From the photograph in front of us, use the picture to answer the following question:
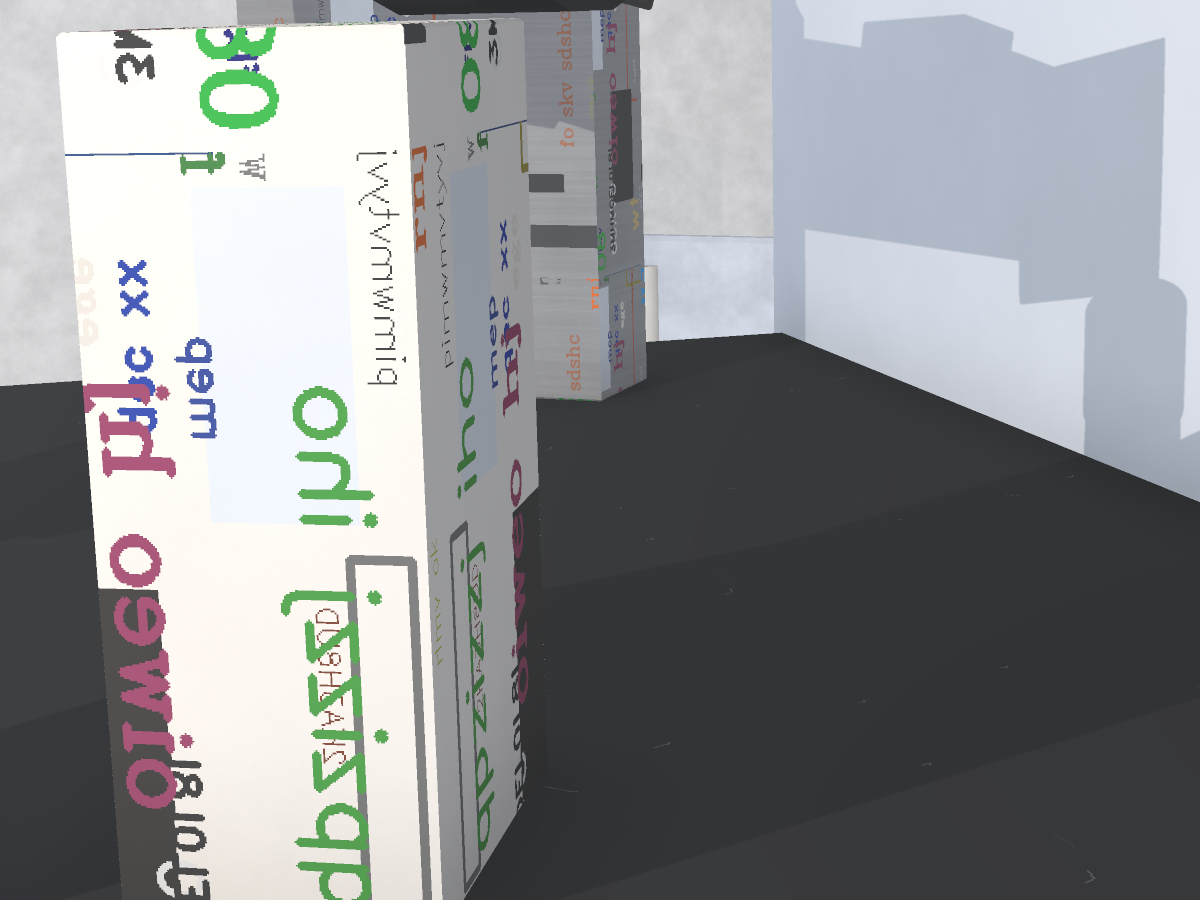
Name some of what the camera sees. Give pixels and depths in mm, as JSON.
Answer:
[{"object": "box", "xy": [310, 449], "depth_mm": 382}]

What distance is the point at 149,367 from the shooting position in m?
0.39

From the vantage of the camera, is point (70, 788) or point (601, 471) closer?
point (70, 788)

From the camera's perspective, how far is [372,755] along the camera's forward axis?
1.288ft

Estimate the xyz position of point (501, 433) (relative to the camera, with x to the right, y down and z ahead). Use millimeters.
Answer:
(-20, -3, 436)

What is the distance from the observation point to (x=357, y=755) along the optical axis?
39.3 cm

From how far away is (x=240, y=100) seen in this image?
371 mm

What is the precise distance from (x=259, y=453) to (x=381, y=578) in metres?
0.03

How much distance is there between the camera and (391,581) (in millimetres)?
385

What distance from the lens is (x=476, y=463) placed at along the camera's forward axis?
0.42m

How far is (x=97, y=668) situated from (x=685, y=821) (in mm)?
192

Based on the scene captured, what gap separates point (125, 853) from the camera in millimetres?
407

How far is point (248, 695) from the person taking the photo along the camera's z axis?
1.295 ft

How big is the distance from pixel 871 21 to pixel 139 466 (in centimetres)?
63.5

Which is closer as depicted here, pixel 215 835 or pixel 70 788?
pixel 215 835

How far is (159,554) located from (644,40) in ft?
11.77

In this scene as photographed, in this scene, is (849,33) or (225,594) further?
(849,33)

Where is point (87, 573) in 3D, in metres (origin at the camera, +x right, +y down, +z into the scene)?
(-0.160, 0.039, 0.662)
